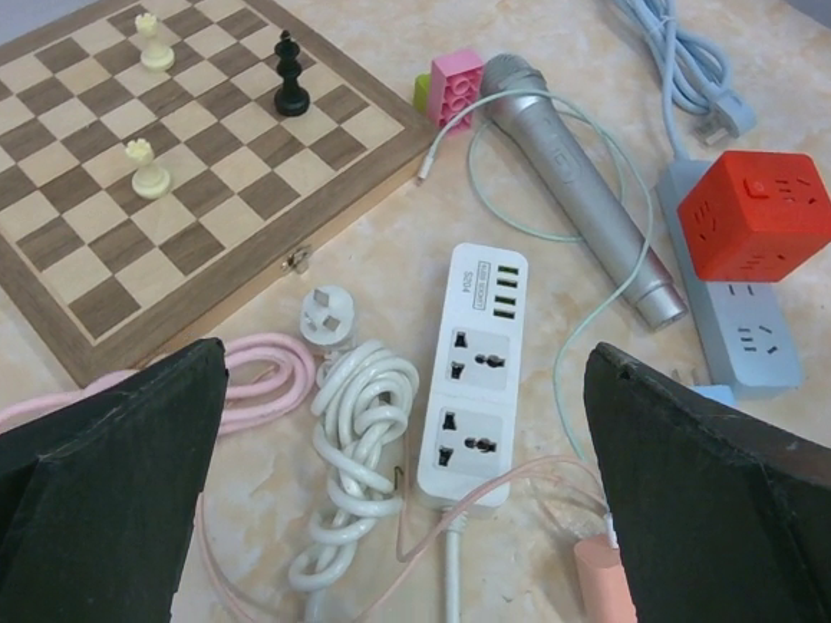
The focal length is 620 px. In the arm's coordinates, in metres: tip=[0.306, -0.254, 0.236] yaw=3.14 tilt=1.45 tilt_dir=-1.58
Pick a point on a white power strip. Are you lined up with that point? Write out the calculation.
White power strip: pixel (475, 375)
Spot straight below the gripper: (379, 521)
Error right in the image ~ 0.054 m
Error up in the image ~ 0.081 m
Image right, in the arm's axes = (cos(yaw), sin(yaw)) = (cos(3.14), sin(3.14)) = (-1.000, 0.002)
Image up, in the arm's axes = (-sin(yaw), cos(yaw)) = (-0.002, -1.000)
Move = error right * image right + error up * image up = 0.054 * (-1.000, 0.002) + 0.081 * (-0.002, -1.000) = (-0.054, -0.081) m
Target = tip + move = (0.306, -0.254) + (-0.054, -0.081) = (0.252, -0.335) m
Distance to move = sqrt((-0.054)**2 + (-0.081)**2) = 0.097 m
Lined up (within 0.02 m)? 0.097 >= 0.02, so no
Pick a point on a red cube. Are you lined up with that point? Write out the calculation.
Red cube: pixel (758, 214)
Spot straight below the gripper: (379, 521)
Error right in the image ~ 0.212 m
Error up in the image ~ 0.158 m
Image right, in the arm's axes = (cos(yaw), sin(yaw)) = (cos(3.14), sin(3.14)) = (-1.000, 0.002)
Image up, in the arm's axes = (-sin(yaw), cos(yaw)) = (-0.002, -1.000)
Move = error right * image right + error up * image up = 0.212 * (-1.000, 0.002) + 0.158 * (-0.002, -1.000) = (-0.212, -0.158) m
Target = tip + move = (0.306, -0.254) + (-0.212, -0.158) = (0.094, -0.412) m
Distance to move = sqrt((-0.212)**2 + (-0.158)**2) = 0.264 m
Lined up (within 0.02 m)? 0.264 >= 0.02, so no
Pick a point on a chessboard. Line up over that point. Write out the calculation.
Chessboard: pixel (124, 270)
Spot straight below the gripper: (379, 521)
Error right in the image ~ -0.157 m
Error up in the image ~ 0.144 m
Image right, in the arm's axes = (cos(yaw), sin(yaw)) = (cos(3.14), sin(3.14)) = (-1.000, 0.002)
Image up, in the arm's axes = (-sin(yaw), cos(yaw)) = (-0.002, -1.000)
Move = error right * image right + error up * image up = -0.157 * (-1.000, 0.002) + 0.144 * (-0.002, -1.000) = (0.157, -0.144) m
Target = tip + move = (0.306, -0.254) + (0.157, -0.144) = (0.463, -0.398) m
Distance to move = sqrt(0.157**2 + (-0.144)**2) = 0.213 m
Lined up already (within 0.02 m)? 0.213 >= 0.02, so no
